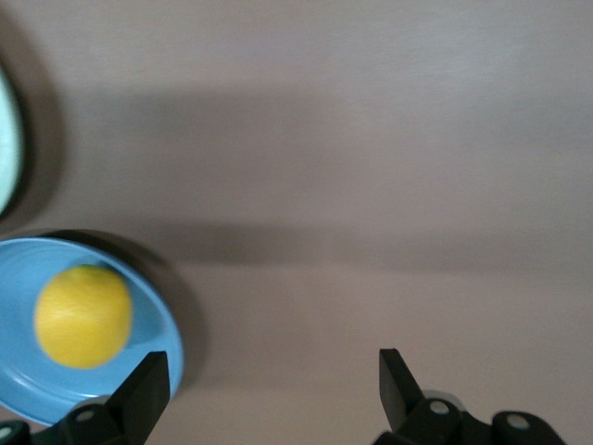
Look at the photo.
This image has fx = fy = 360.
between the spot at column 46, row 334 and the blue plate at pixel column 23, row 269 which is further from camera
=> the blue plate at pixel column 23, row 269
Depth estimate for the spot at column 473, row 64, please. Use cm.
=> around 23 cm
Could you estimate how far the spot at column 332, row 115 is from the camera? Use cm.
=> around 25 cm
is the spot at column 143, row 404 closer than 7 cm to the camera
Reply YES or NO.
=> NO
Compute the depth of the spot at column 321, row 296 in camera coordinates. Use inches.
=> around 12 in
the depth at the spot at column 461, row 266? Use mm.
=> around 286 mm
